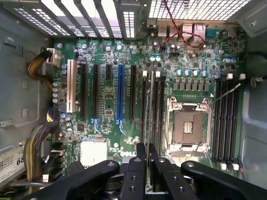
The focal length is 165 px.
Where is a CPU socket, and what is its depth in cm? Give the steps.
Location: (188, 125)
Opposite edges: (187, 151), (189, 102)
Apparent size = sqrt((189 - 187)**2 + (151 - 102)**2) = 49 px
Physical size ~ 8.2 cm
Distance from the camera = focal length * physical size / apparent size = 165 * 8.2 / 49 = 27.6 cm
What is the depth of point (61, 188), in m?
0.077
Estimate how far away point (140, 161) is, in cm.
11.2
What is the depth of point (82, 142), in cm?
27.6
